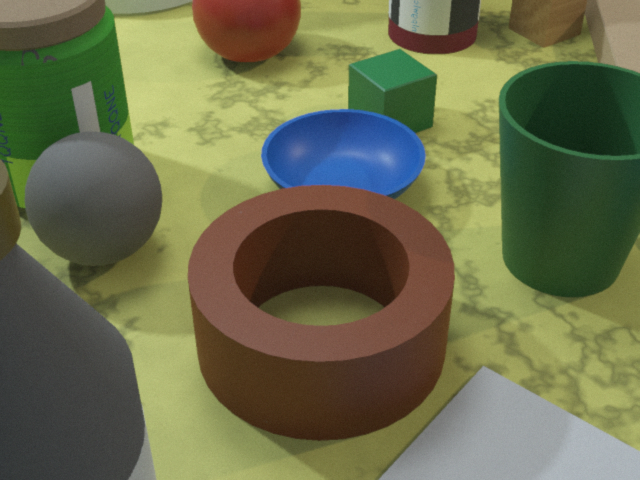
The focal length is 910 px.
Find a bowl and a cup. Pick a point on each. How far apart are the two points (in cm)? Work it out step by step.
Bowl: at (344, 152), depth ≈ 53.4 cm
Cup: at (565, 191), depth ≈ 39.8 cm
Gap across the image ≈ 9.7 cm
Depth gap = 53.4 - 39.8 = 13.6 cm
Straight-line distance = √(gap across the image² + depth gap²) = √(9.7² + 13.6²) = 16.7 cm
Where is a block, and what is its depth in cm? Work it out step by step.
Location: (394, 89)
Edges: (348, 85), (435, 93)
Span in pixels = √((435 - 348)² + (93 - 85)²) = 87 px
Actual span ≈ 5.3 cm
Distance = focal length × actual span / span in pixels = 910 × 5.3 / 87 = 55.4 cm
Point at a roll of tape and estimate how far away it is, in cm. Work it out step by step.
Location: (326, 360)
Edges: (192, 313), (450, 313)
Span in pixels = 450 - 192 = 258 px
Actual span ≈ 10.7 cm
Distance = focal length × actual span / span in pixels = 910 × 10.7 / 258 = 37.7 cm
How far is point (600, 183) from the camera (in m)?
0.390
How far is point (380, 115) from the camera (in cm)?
53.1
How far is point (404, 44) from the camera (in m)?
0.642
